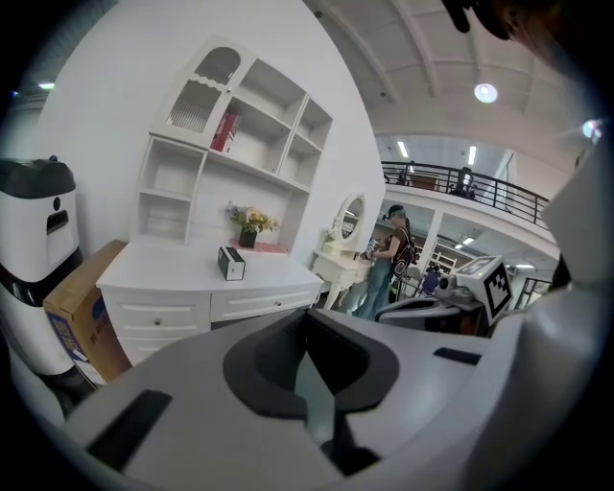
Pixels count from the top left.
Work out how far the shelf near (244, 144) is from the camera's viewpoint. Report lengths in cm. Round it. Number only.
83
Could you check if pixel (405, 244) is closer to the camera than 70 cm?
no
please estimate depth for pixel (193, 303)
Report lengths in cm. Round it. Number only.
41
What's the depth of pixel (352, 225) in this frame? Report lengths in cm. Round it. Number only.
205
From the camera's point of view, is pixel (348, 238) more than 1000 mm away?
yes
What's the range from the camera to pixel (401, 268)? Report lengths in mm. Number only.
1361
